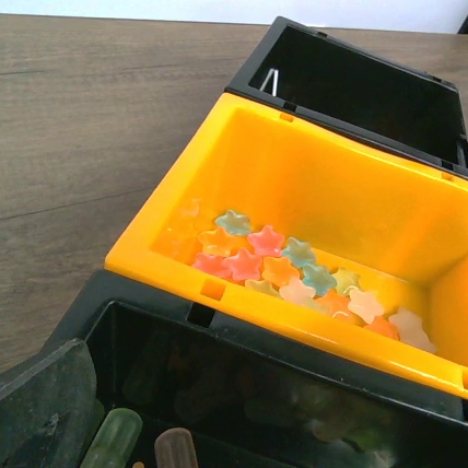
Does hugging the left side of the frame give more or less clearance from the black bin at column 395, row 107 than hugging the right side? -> more
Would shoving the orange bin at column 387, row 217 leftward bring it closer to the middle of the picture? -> yes
